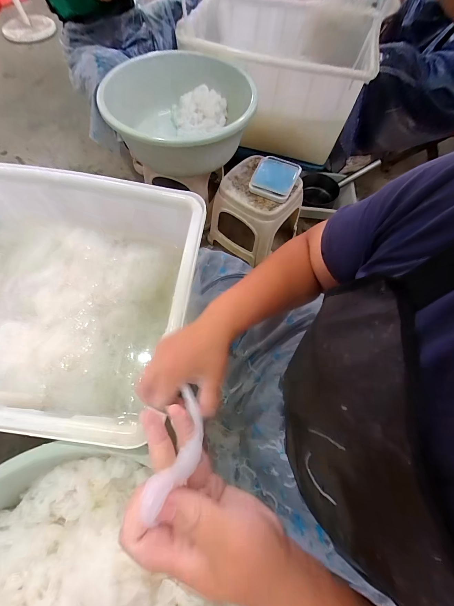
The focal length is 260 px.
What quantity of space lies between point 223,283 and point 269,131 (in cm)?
90.1

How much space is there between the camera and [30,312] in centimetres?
59.9

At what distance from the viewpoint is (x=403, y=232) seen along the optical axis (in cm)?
22.1

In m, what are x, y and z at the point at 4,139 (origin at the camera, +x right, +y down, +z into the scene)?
(-1.145, -0.840, 1.348)

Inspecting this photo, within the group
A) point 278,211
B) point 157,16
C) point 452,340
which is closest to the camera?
point 452,340

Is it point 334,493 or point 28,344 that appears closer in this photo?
point 334,493

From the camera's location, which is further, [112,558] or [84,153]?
[84,153]

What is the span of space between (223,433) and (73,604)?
0.349 meters

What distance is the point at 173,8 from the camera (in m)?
1.047

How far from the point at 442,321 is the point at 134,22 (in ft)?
4.421

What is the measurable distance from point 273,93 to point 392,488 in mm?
1133

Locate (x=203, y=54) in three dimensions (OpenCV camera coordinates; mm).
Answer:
(-80, -843, 888)

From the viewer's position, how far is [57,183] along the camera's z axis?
599 millimetres

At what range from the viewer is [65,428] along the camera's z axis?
38.0 cm

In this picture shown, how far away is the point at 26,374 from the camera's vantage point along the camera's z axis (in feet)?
1.771

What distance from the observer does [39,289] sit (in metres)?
0.619

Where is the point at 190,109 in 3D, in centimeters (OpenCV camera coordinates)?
(-13.4, -71.4, 96.8)

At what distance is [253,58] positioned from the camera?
85.7 cm

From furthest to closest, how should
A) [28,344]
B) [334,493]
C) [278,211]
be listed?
[278,211] > [28,344] > [334,493]

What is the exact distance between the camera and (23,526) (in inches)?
15.27

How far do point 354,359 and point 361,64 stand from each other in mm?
1601

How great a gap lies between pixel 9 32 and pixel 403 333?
2.553 metres

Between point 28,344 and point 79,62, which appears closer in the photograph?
point 28,344
